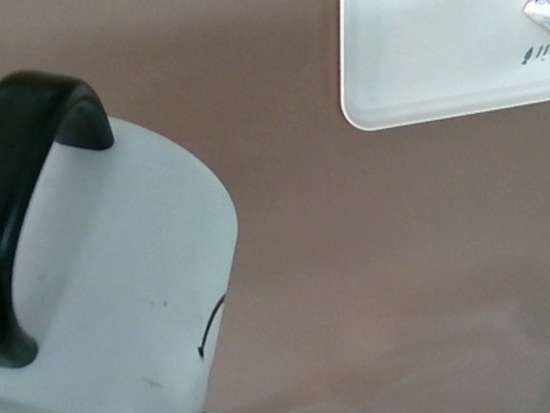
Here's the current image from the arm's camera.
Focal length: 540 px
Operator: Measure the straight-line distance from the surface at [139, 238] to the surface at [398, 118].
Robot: ~0.458 meters
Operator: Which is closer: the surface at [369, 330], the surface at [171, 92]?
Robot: The surface at [171, 92]
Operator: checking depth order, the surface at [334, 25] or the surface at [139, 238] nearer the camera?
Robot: The surface at [139, 238]
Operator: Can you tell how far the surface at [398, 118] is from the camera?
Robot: ~0.554 meters
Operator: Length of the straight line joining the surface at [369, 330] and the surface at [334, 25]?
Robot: ~0.378 meters
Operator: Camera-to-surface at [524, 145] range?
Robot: ~0.611 meters
